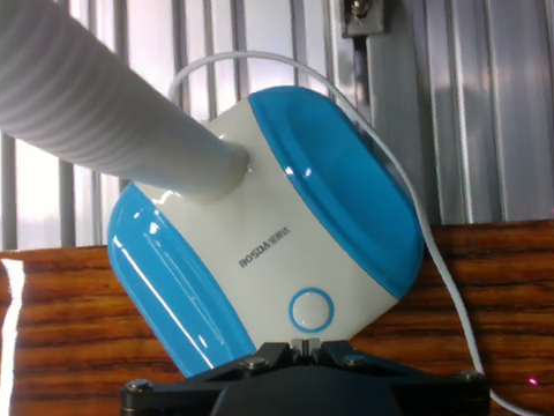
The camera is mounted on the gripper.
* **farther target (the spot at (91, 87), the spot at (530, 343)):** the spot at (530, 343)
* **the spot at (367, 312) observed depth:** 29.8 cm
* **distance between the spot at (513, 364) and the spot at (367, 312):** 9.6 cm
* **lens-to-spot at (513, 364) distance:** 30.6 cm
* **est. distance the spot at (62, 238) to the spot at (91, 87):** 22.6 cm
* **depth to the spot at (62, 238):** 34.9 cm
